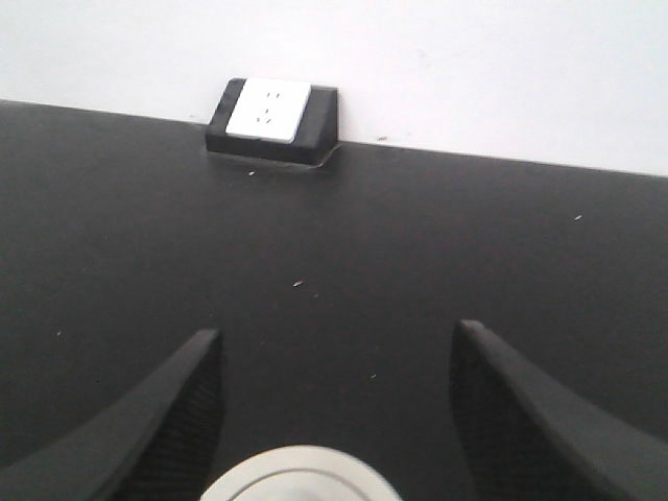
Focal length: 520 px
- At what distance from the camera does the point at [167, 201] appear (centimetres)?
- Depth: 54.4 cm.
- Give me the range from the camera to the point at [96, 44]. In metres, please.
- The point at [96, 44] sits about 0.724 m away.
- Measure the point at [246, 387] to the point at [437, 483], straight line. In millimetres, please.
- My estimate is 129 mm.
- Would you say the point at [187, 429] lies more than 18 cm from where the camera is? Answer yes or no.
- no
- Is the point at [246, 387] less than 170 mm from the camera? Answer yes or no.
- no
